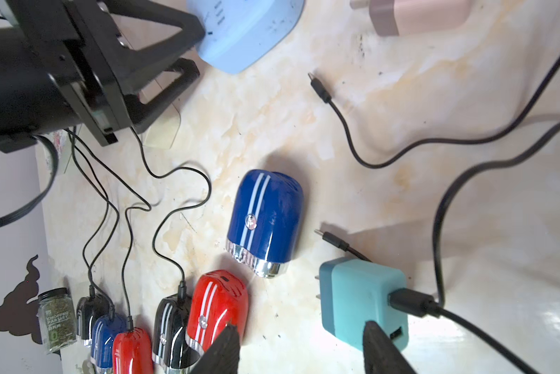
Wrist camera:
If someone pokes the right side of the teal charger from the camera's perspective, does it slide closer or farther with respect to the blue shaver at (269, 219)?
Closer
If this photo were flipped upside down, would the blue shaver at (269, 219) appear above the teal charger?
No
If the red shaver at (217, 307) and the teal charger were packed into a tray keeping their left-to-right order from the photo, which end would the teal charger go in, right or left?
Right
Which way does the blue shaver at (269, 219) slide in the picture if it's pulled away from the black shaver at (171, 329), left or right?
Right
